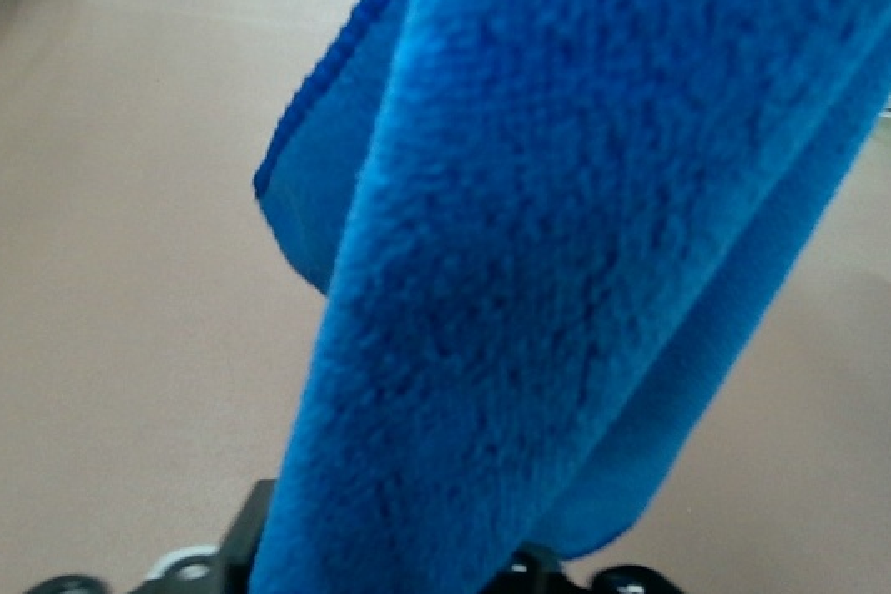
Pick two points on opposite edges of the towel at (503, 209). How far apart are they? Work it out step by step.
Physical size ≈ 8.4 cm
Edges: (301, 91), (740, 349)
Size in pixels = √((740 − 301)² + (349 − 91)²) = 509 px
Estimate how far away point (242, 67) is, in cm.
64.9
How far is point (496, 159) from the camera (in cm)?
7.7
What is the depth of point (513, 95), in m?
0.07
